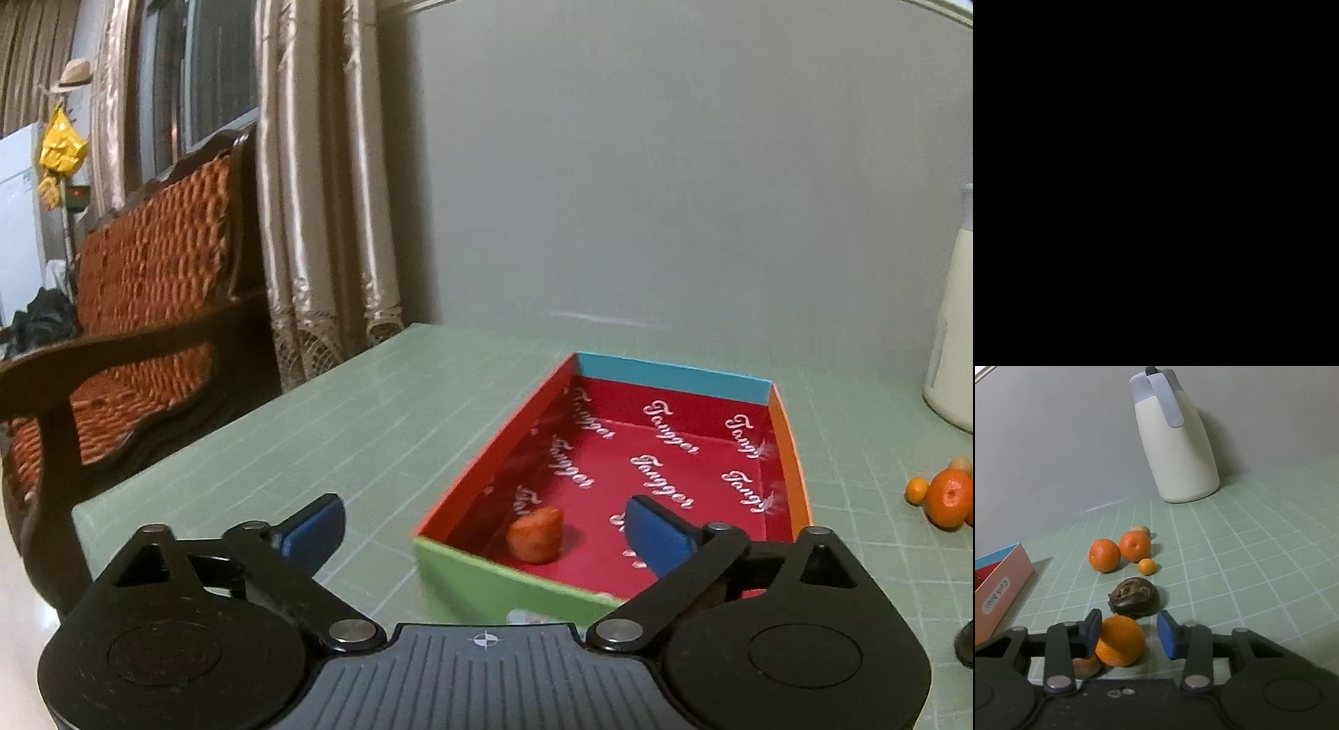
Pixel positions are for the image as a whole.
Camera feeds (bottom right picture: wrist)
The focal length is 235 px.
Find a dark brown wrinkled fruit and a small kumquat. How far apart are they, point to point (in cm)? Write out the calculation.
Dark brown wrinkled fruit: pixel (1134, 597), depth ≈ 20.6 cm
Small kumquat: pixel (1146, 566), depth ≈ 26.6 cm
Gap in the image plane ≈ 2.9 cm
Depth gap = 26.6 − 20.6 = 6.0 cm
Straight-line distance = √(gap in the image plane² + depth gap²) = √(2.9² + 6.0²) = 6.7 cm
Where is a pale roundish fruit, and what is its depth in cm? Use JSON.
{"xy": [1085, 666], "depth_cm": 15.9}
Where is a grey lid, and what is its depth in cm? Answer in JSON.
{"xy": [1142, 388], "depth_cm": 34.6}
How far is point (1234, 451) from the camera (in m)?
0.484
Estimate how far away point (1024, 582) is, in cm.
37.9
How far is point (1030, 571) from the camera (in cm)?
40.5
